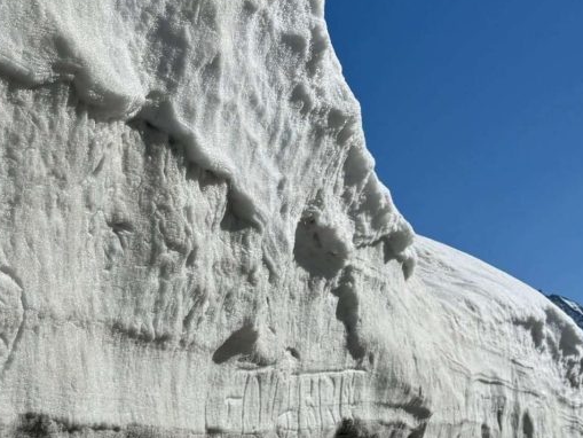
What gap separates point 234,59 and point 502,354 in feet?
34.8

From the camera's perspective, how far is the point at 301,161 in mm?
7257

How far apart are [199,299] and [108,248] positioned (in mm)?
888

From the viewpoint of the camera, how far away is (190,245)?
5267 mm

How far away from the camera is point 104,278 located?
4621 mm

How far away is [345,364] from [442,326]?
16.6ft

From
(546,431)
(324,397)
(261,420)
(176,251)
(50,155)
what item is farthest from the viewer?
(546,431)

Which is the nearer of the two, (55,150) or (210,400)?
(55,150)

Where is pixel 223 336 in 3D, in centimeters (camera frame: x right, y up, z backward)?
(-37, -64, -585)

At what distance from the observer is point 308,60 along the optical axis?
7.26 metres

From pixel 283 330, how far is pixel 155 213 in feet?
6.77

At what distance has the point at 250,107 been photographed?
249 inches

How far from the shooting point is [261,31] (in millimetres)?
6552

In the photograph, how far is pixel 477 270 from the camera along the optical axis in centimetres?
1861

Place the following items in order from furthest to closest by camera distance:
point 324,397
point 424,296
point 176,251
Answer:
point 424,296
point 324,397
point 176,251

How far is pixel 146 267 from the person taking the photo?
4.94 meters

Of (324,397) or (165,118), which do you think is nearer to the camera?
(165,118)

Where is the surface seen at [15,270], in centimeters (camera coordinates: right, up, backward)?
(-102, -19, -396)

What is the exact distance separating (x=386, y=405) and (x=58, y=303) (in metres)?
5.09

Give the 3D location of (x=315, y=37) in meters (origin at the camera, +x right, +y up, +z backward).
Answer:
(0.15, 1.20, -7.35)

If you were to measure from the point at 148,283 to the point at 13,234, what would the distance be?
1.08 meters

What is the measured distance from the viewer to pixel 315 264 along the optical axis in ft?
24.5
